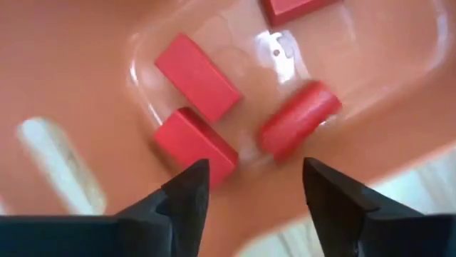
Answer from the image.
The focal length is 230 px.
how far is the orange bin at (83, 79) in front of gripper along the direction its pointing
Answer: ~60 millimetres
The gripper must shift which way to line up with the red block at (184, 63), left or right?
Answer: Left
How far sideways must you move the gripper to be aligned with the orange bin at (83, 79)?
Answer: Left by 110 millimetres
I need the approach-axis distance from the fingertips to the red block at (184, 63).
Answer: ~64 millimetres
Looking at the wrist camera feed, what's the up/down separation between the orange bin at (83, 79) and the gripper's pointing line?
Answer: Up by 34 millimetres
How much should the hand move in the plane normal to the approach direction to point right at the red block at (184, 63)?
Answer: Left by 42 millimetres and up by 43 millimetres
